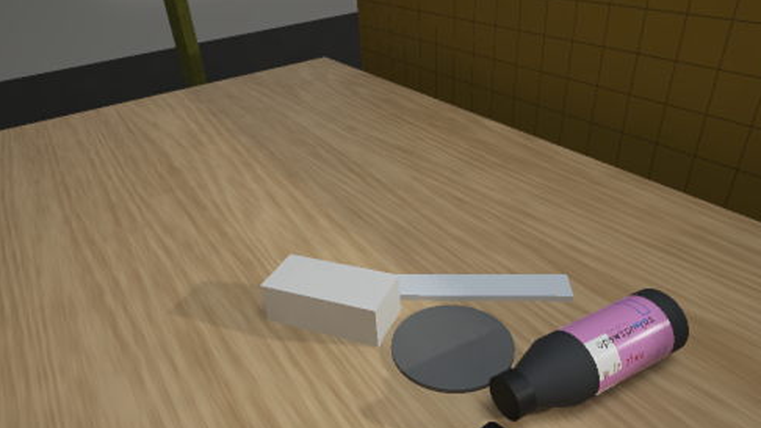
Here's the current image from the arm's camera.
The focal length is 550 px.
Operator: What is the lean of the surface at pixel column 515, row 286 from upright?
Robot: 90 degrees
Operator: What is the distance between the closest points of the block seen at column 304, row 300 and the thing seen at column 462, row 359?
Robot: 0.7 centimeters
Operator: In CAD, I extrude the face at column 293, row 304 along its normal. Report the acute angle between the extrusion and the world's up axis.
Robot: 90 degrees
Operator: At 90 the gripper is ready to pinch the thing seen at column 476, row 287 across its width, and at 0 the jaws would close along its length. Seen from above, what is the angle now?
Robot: 4 degrees
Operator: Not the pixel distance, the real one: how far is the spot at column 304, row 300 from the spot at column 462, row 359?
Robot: 12.9 centimeters
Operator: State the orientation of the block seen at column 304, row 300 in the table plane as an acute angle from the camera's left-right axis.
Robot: 23 degrees
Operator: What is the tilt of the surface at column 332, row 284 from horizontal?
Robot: 0 degrees
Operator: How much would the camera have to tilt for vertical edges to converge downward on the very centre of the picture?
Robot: 61 degrees
